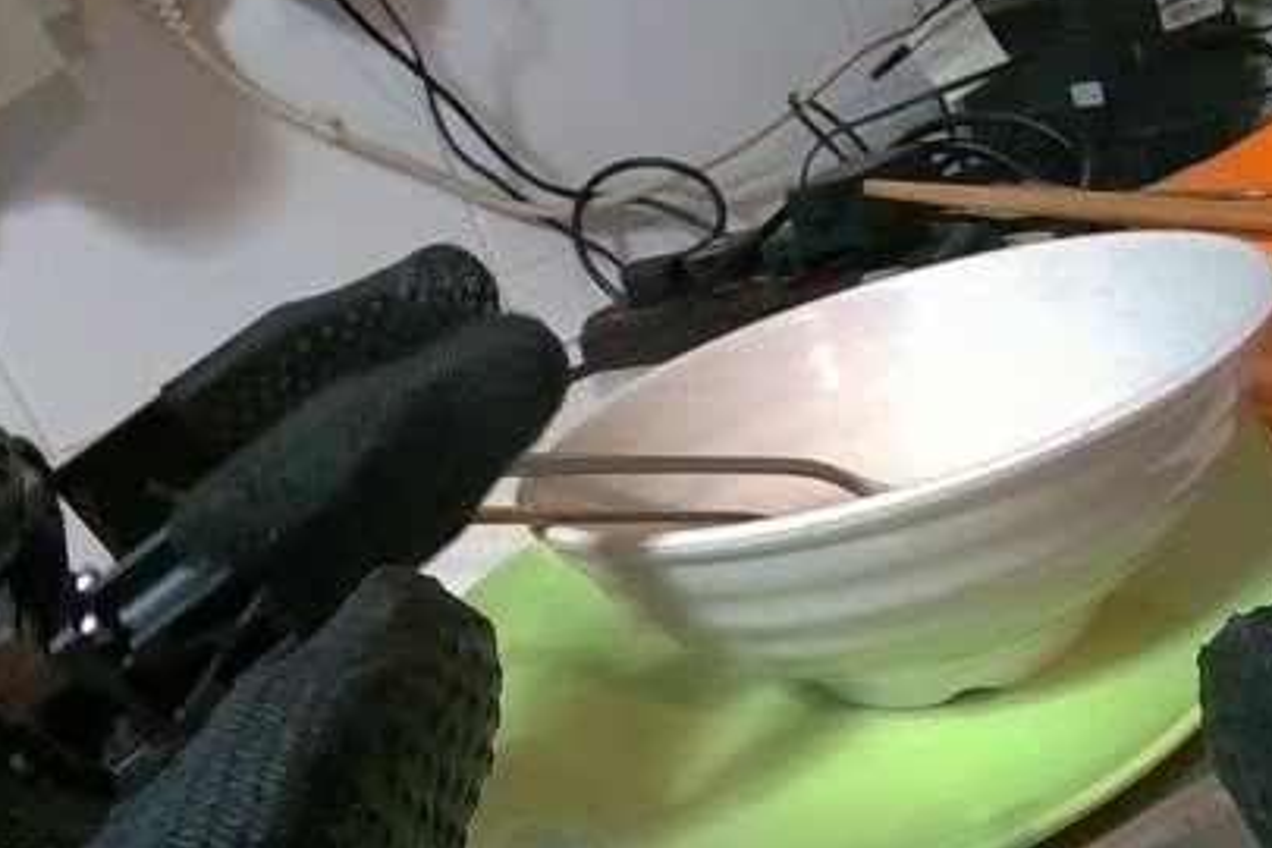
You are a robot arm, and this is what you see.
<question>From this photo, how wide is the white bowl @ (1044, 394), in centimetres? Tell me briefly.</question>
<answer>To fit around the white bowl @ (1044, 394), the fingers should spread 11.9 cm.</answer>
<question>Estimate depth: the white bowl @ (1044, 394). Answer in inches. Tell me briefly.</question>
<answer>The depth of the white bowl @ (1044, 394) is 11.9 in.</answer>
